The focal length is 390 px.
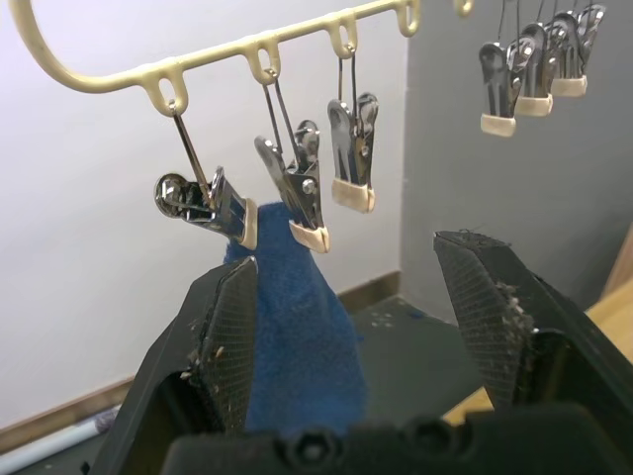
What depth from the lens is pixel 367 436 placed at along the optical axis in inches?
2.27

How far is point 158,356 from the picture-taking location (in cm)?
6.7

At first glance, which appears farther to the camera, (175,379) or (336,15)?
(336,15)

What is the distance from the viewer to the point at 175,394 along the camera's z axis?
6.4 centimetres

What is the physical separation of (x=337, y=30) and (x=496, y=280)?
0.154 meters

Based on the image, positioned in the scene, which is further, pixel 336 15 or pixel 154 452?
pixel 336 15

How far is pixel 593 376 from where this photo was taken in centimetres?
6.0

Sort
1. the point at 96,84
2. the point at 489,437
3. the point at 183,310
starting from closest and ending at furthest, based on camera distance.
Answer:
the point at 489,437, the point at 183,310, the point at 96,84

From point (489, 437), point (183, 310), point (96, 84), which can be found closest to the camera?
point (489, 437)

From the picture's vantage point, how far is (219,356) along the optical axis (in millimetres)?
71

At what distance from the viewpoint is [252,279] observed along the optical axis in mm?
97

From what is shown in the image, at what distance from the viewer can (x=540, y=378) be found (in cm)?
6.6

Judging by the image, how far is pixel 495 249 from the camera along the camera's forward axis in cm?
8.3

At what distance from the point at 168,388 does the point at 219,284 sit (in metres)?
0.024

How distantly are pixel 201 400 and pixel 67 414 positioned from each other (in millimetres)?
1034

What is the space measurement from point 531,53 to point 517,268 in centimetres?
21.9

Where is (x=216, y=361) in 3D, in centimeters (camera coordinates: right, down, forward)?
(-1.8, 2.3, 6.9)

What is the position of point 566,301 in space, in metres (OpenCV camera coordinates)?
(0.044, 0.012, 0.068)

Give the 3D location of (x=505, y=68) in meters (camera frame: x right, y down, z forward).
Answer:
(0.114, -0.102, 0.235)

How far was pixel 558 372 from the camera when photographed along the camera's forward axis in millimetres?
65

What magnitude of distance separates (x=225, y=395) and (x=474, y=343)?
0.174ft
